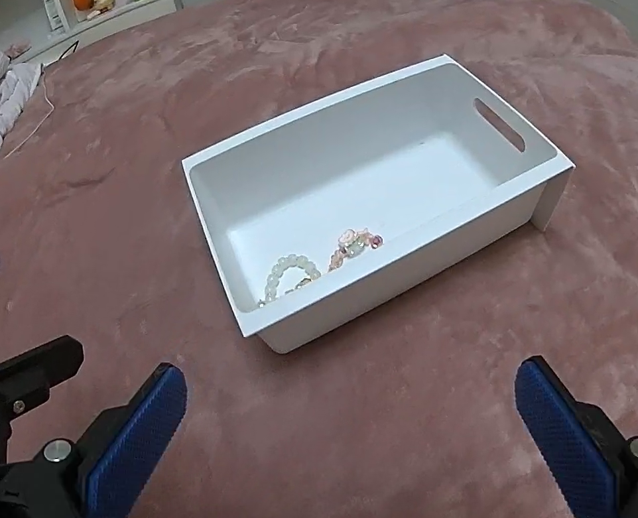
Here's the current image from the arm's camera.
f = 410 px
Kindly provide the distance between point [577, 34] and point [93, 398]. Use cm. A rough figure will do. 93 cm.
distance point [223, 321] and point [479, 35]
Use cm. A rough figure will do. 57 cm.
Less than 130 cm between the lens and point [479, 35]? Yes.
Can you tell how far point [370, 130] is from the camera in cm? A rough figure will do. 40 cm.
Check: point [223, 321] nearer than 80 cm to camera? Yes.
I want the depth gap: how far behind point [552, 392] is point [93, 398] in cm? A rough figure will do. 25 cm.
